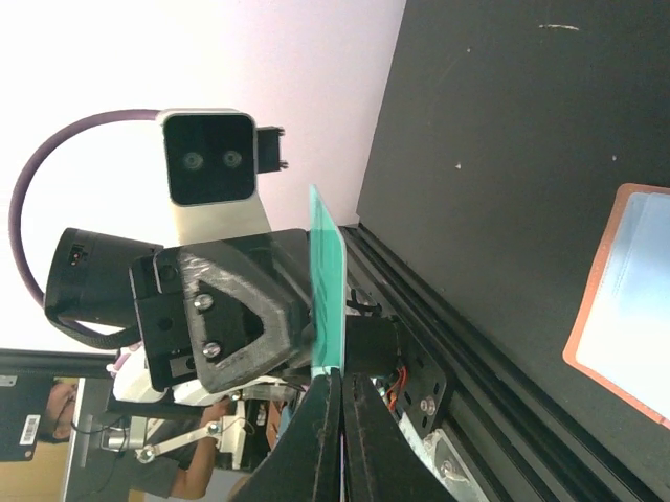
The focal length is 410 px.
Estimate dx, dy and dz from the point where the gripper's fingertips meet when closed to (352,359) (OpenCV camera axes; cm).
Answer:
(1.8, 6.8, 29.2)

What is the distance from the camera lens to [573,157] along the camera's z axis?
0.836 feet

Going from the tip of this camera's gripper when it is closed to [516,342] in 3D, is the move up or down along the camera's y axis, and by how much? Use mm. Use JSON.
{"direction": "down", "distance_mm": 29}

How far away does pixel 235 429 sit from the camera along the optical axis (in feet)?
4.25

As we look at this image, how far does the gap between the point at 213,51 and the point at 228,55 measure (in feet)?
0.07

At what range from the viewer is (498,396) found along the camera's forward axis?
290 mm

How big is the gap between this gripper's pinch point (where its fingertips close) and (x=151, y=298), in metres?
0.12

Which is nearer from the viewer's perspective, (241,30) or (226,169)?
(226,169)

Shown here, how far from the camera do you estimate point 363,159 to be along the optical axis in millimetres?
675

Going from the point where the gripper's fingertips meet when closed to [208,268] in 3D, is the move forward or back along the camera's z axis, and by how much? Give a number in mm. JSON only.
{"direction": "forward", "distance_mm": 72}

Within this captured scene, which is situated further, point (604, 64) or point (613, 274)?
point (604, 64)

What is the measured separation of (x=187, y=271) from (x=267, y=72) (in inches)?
19.86

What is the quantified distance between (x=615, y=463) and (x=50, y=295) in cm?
31.3

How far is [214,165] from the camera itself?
0.621ft

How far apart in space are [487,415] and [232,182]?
24.6cm

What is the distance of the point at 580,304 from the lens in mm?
236

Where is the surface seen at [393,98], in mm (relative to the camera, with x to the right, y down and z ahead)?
(84, -206, 548)

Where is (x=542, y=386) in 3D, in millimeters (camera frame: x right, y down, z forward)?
(133, 85, 256)

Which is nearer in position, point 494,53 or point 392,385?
point 494,53

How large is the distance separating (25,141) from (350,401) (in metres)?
0.67

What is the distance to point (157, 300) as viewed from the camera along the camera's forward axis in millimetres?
184

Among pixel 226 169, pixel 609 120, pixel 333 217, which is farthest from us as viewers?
pixel 333 217

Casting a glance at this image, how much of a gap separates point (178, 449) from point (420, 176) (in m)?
1.26

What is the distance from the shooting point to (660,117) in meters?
0.21

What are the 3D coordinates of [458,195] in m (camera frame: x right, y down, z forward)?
(0.116, -0.052, 0.372)

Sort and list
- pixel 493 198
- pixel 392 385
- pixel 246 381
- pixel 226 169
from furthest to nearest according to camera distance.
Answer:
pixel 392 385 > pixel 493 198 > pixel 226 169 > pixel 246 381

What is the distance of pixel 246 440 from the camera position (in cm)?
128.7
